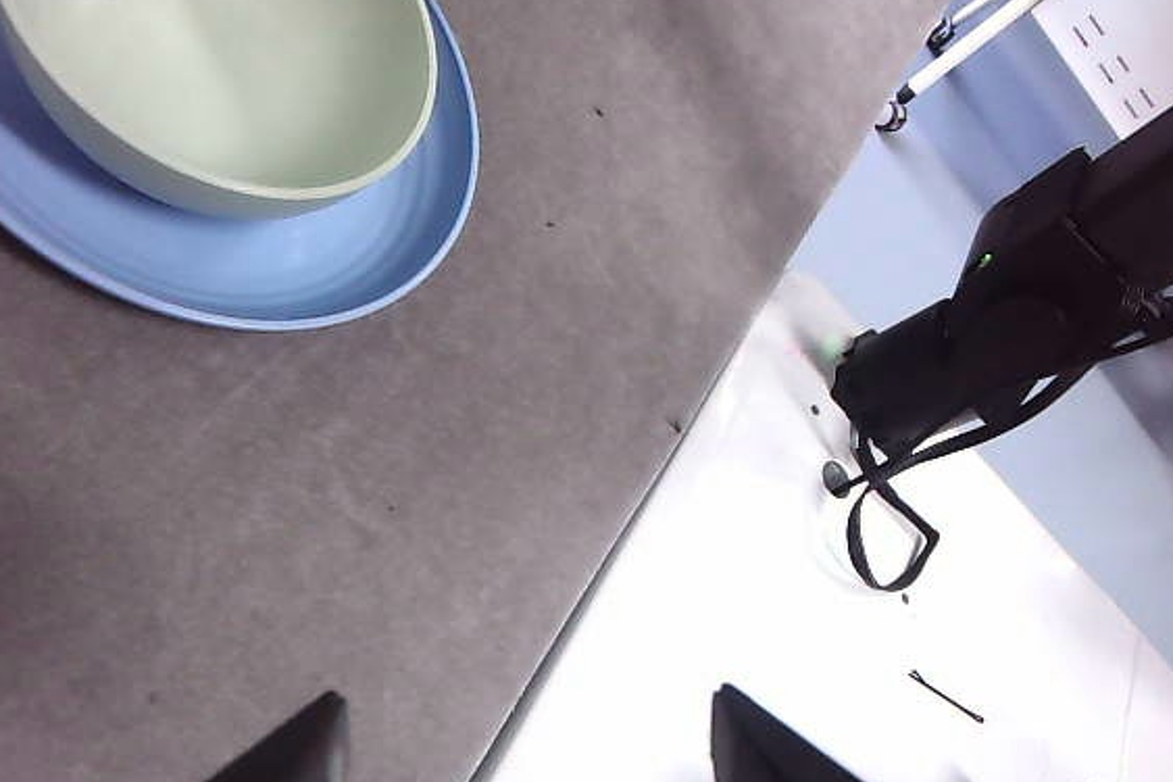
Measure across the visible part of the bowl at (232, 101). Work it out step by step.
True size ≈ 12.4 cm
Opposite edges: (40, 102), (432, 102)
Size in pixels = 432 - 40 = 392 px
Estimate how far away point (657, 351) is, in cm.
43.6
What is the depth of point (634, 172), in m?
0.464
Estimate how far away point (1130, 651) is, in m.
0.599
